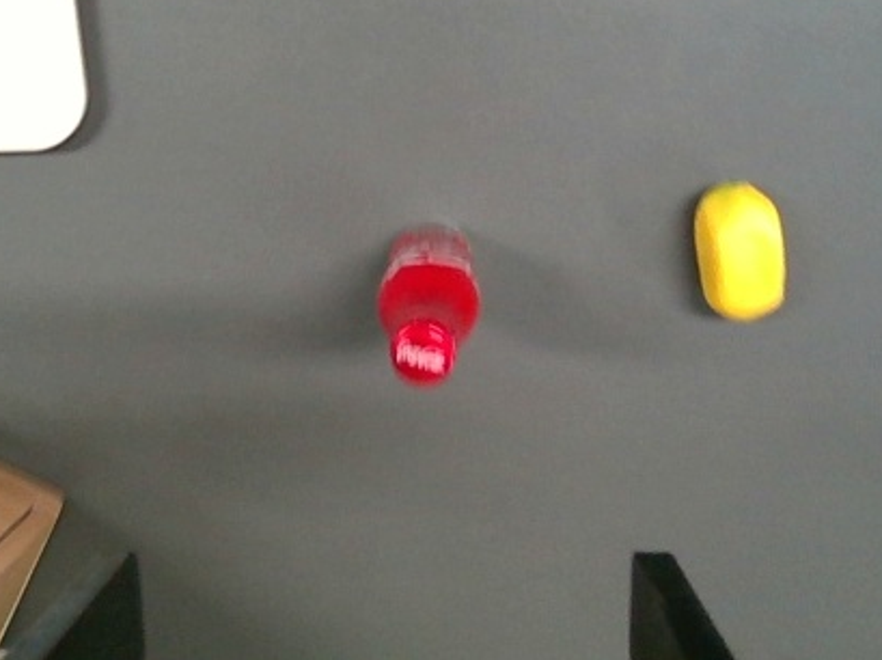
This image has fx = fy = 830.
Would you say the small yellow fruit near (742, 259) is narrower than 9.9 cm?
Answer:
yes
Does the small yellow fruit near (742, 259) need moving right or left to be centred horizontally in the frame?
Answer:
left
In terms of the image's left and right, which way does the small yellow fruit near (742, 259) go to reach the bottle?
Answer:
left
